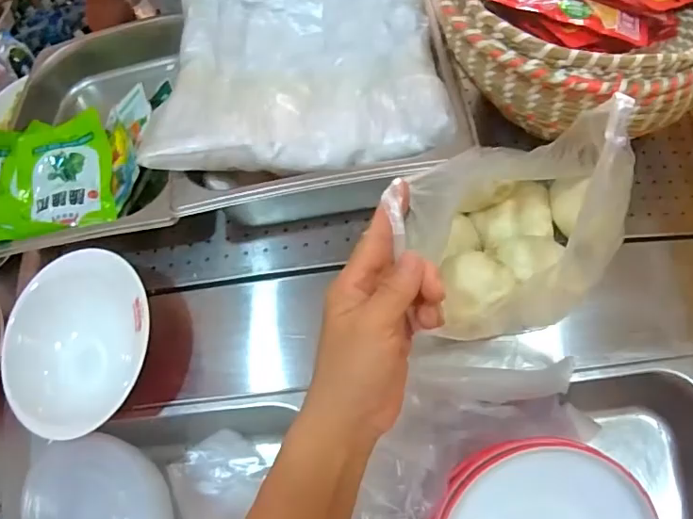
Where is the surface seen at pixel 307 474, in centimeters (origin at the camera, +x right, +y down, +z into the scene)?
(-2.4, 12.2, 31.5)

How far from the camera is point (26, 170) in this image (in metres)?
0.575

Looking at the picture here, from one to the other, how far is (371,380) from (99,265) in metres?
0.329

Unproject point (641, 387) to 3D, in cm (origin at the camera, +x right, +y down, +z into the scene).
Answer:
(28.9, 12.0, 50.8)

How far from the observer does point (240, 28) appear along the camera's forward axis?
1.869ft

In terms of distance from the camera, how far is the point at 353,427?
31.7 centimetres

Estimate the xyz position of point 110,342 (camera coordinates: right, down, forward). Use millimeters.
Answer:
(-233, 74, 532)

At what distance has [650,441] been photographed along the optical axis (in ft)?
1.555

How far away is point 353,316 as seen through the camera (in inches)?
12.78

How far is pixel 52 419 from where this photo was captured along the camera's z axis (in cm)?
49.1

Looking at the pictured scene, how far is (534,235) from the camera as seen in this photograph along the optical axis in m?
0.485

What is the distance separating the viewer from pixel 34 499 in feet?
1.404

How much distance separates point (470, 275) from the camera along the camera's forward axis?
440 millimetres
